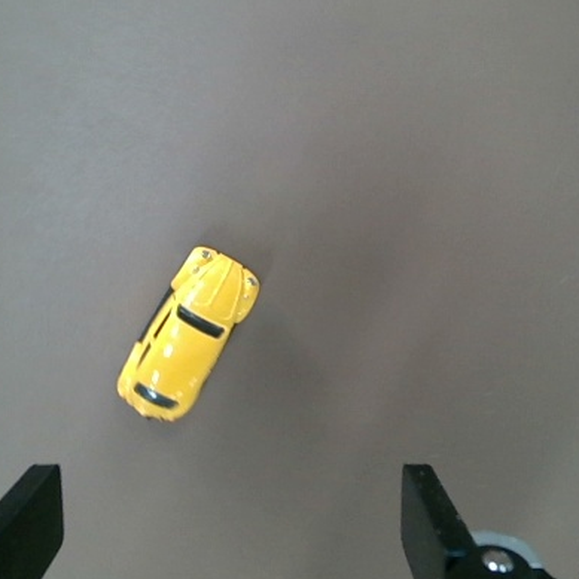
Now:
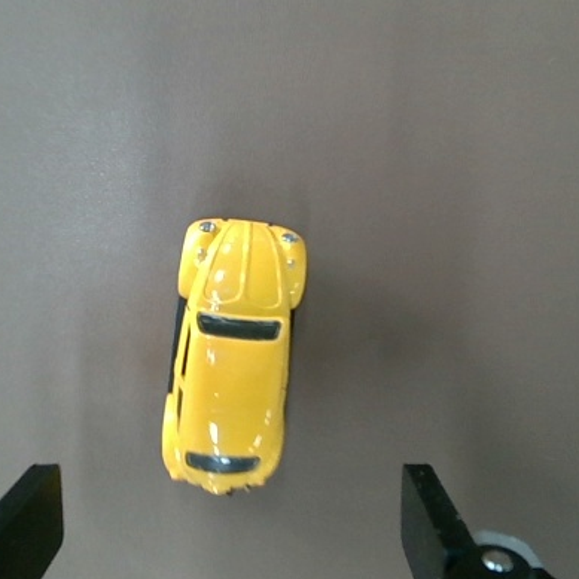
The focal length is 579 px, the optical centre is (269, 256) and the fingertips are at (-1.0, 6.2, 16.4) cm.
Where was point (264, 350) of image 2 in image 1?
[208, 342]
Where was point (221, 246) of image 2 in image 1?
[209, 269]
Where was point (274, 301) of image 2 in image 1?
[226, 315]
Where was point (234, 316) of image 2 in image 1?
[199, 314]
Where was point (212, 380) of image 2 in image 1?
[169, 346]
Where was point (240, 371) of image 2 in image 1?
[188, 348]
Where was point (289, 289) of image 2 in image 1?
[238, 311]
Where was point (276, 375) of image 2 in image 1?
[208, 360]
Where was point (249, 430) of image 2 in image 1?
[178, 385]
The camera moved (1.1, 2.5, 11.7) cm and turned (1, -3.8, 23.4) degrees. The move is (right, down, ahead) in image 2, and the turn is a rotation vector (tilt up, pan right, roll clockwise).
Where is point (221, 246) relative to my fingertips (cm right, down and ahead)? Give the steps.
Same point in image 1: (209, 269)
Lens distortion: small
Without the rotation = (209, 269) rotated by (-1, 3.8, -23.4) degrees = (259, 294)
Parallax in y = 294 - 246 = 48 px
Pixels from centre = 294 - 256 = 38 px
Depth = (focal length × move down - pixels from centre × move ahead) / parallax = (579 × 2.5 - 38 × 11.7) / 48 = (1447.5 - 444.6) / 48 = 1002.9 / 48 = 20.9 cm
Right of the camera = (x - centre x) × depth / focal length = (221 - 269) × 20.9 / 579 = -1.7 cm
Down from the camera = (y - centre y) × depth / focal length = (246 - 256) × 20.9 / 579 = -0.4 cm
From the fingertips = (right, down, depth) - fingertips = (-1.7, -0.4, 20.9) - (-1.0, 6.2, 16.4) = (-0.7, -6.6, 4.5) cm
Between the fingers? no
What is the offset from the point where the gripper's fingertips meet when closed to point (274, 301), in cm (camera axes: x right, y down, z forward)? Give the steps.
Same point in image 1: (226, 315)
Lens distortion: small
Without the rotation = (226, 315) rotated by (-1, 3.8, -23.4) degrees = (292, 329)
Parallax in y = 329 - 301 = 28 px
Pixels from centre = 329 - 256 = 73 px
Depth = (focal length × move down - pixels from centre × move ahead) / parallax = (579 × 2.5 - 73 × 11.7) / 28 = (1447.5 - 854.1) / 28 = 593.4 / 28 = 21.2 cm
Right of the camera = (x - centre x) × depth / focal length = (274 - 269) × 21.2 / 579 = 0.2 cm
Down from the camera = (y - centre y) × depth / focal length = (301 - 256) × 21.2 / 579 = 1.6 cm
From the fingertips = (right, down, depth) - fingertips = (0.2, 1.6, 21.2) - (-1.0, 6.2, 16.4) = (1.2, -4.6, 4.8) cm
Between the fingers? no
